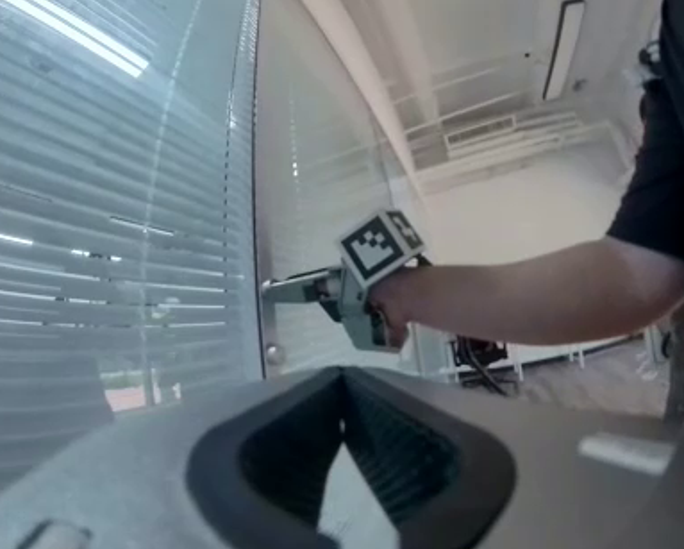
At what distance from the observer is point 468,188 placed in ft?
10.302

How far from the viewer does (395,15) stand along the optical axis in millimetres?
1540

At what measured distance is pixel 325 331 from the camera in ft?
1.876

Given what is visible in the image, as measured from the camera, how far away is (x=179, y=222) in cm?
30.5

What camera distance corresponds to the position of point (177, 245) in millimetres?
300

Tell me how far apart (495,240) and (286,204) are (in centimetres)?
313.1

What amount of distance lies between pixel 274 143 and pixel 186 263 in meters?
0.340

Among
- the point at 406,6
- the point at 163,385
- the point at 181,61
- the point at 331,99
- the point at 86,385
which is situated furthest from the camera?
the point at 406,6

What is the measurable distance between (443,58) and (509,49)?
69.2 centimetres

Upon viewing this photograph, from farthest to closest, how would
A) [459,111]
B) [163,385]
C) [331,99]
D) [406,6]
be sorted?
1. [459,111]
2. [406,6]
3. [331,99]
4. [163,385]

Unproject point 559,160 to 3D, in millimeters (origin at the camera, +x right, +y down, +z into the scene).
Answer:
(2718, -1305, 2661)

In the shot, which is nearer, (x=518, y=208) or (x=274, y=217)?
(x=274, y=217)

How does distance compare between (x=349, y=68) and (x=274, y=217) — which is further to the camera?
(x=349, y=68)

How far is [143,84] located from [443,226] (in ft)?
11.029

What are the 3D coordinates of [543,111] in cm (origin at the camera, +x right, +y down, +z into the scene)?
(242.3, -180.9, 242.9)

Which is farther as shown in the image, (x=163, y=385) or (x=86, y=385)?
(x=163, y=385)

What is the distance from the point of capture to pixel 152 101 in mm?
269

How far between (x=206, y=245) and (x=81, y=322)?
0.185 m

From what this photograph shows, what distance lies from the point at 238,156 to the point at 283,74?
0.381 metres

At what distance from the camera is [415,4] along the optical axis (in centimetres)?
145.1

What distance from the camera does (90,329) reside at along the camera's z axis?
195mm

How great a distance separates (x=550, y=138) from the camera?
2428 mm

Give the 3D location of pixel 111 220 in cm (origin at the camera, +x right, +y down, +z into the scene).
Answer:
(-24.3, -5.0, 22.5)
